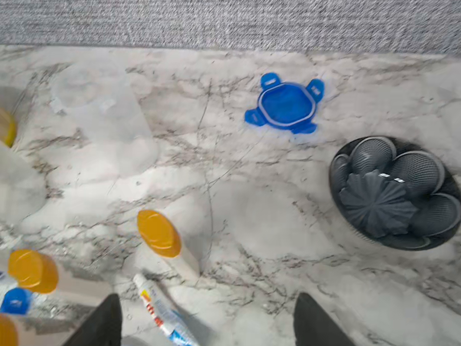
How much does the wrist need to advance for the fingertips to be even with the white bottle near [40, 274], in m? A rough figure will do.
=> 0.08 meters
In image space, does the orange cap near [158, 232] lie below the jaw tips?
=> no
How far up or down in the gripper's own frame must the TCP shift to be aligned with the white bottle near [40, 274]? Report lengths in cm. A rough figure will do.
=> down by 7 centimeters
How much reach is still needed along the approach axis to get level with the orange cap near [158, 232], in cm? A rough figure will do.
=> 9 centimeters
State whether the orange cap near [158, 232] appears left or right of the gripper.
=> left
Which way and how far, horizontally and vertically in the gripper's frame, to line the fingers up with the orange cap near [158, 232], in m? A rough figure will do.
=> left by 0.04 meters, down by 0.05 meters
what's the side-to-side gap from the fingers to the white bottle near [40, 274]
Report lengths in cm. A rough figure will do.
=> left by 13 centimeters
